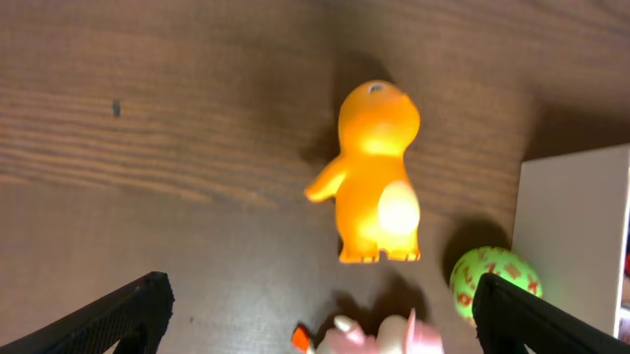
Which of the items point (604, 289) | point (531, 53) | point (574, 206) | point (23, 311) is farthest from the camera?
point (531, 53)

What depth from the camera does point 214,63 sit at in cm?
29.8

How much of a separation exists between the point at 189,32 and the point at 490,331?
0.32 m

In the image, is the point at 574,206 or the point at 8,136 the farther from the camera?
the point at 8,136

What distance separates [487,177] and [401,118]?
0.13 meters

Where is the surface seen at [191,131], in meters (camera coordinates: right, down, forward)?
(-0.115, -0.042, 0.291)

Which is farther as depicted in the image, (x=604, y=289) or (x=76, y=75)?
(x=76, y=75)

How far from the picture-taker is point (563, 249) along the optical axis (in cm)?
23.2

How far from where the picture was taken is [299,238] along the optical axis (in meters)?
0.29

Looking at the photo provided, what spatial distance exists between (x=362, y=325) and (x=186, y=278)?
16.2 cm

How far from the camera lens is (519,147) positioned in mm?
310

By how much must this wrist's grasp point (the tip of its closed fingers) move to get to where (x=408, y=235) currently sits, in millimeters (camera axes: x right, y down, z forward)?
(66, 8, 135)

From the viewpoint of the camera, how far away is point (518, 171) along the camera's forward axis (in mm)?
307

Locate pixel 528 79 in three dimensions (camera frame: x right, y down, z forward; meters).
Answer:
(0.211, -0.099, 0.317)

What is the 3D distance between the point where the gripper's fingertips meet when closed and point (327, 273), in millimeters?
201

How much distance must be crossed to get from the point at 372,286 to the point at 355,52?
22.1 cm

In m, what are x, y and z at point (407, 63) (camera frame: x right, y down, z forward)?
(0.087, -0.111, 0.310)

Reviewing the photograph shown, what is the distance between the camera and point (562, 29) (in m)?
0.32

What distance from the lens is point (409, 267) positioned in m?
0.29

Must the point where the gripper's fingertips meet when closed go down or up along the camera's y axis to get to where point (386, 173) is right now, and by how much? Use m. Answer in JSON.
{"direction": "up", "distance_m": 0.037}

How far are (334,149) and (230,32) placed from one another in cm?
14.8

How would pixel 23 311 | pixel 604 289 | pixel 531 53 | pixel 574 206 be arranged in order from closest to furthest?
pixel 604 289 → pixel 574 206 → pixel 23 311 → pixel 531 53

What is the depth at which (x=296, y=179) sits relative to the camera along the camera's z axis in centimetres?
29.4

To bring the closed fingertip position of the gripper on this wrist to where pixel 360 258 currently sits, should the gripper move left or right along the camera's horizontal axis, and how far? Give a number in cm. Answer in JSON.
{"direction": "right", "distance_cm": 3.1}

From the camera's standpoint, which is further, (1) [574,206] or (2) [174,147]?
(2) [174,147]

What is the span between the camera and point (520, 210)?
0.962ft

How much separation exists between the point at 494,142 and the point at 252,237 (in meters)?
0.25
